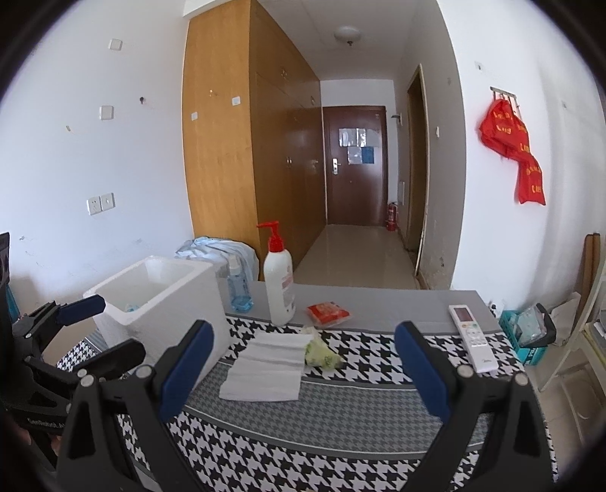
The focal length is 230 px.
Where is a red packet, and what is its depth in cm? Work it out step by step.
Position in the image: (327, 313)
Edge pixels: (310, 317), (346, 310)
Apparent size = √((346 − 310)² + (317 − 310)²) = 37 px
Actual size ≈ 7.1 cm
Distance from the camera = focal length × actual size / apparent size = 230 × 7.1 / 37 = 44.1 cm
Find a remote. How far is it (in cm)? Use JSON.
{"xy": [473, 336], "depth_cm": 31.9}
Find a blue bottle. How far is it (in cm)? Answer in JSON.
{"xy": [238, 287], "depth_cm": 47.4}
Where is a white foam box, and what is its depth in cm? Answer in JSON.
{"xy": [159, 302], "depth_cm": 23.6}
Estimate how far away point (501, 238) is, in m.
1.009
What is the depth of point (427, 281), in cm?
173.0
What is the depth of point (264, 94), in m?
1.376
